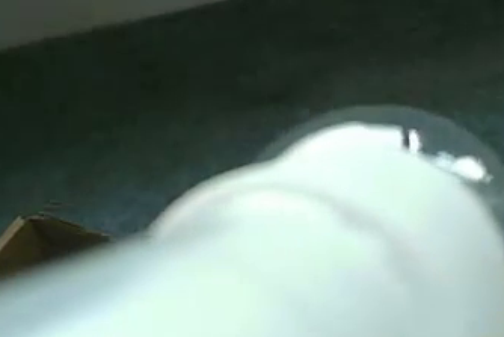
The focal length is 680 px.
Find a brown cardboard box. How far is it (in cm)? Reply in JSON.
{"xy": [36, 239], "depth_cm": 31.4}
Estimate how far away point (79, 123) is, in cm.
41.3
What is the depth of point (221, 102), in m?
0.402
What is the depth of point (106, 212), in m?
0.363
